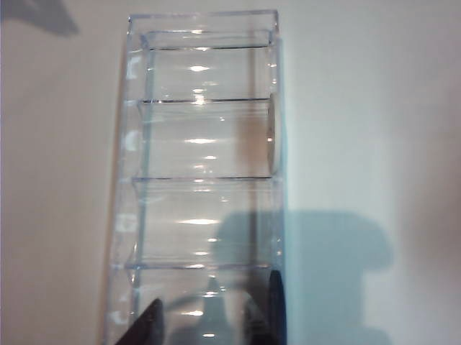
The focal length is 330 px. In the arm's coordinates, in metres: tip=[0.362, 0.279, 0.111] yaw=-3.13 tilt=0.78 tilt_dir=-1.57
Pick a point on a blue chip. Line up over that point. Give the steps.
Blue chip: pixel (275, 310)
Spot straight below the gripper: (216, 278)
Gap right in the image ~ 0.026 m
Gap up in the image ~ -0.010 m
Image right, in the arm's axes = (cos(yaw), sin(yaw)) = (cos(-3.13), sin(-3.13)) = (-1.000, -0.012)
Image up, in the arm's axes = (-sin(yaw), cos(yaw)) = (0.012, -1.000)
Move = gap right * image right + gap up * image up = 0.026 * (-1.000, -0.012) + (-0.010) * (0.012, -1.000) = (-0.026, 0.010) m
Goal = tip + move = (0.362, 0.279) + (-0.026, 0.010) = (0.336, 0.289) m
Length of the move = sqrt((-0.026)**2 + 0.010**2) = 0.028 m
Lined up already (within 0.02 m)? 0.028 >= 0.02, so no
